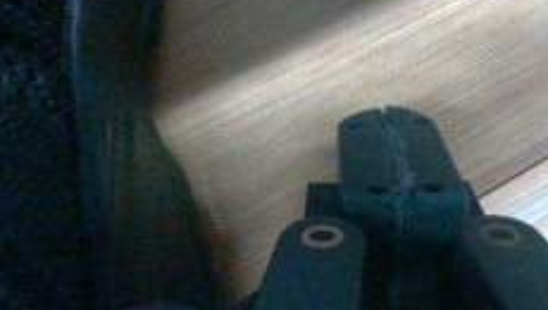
1. So how far away from us is the surface at 75,1 in this picture (mm)?
Its depth is about 112 millimetres.
2. Please report the distance between the lens and the surface at 170,218. Measure in mm.
About 103 millimetres.
3. What's the spatial distance between the surface at 422,301 and the surface at 75,1 (mm)?
My estimate is 91 millimetres.
4. From where this photo was taken, how far away is the surface at 153,22 (mm)?
It's roughly 153 millimetres from the lens.
